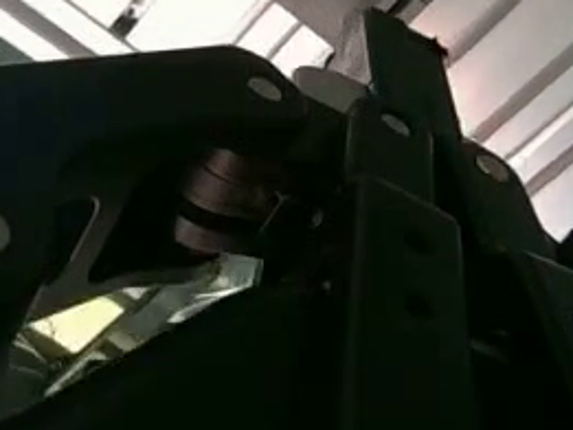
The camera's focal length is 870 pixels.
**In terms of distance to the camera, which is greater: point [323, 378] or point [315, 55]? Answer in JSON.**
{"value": "point [315, 55]"}

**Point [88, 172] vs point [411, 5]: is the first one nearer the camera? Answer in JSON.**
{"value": true}

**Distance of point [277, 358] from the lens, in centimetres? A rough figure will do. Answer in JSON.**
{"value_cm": 8}

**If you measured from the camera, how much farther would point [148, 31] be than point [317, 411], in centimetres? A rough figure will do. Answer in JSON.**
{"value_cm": 31}

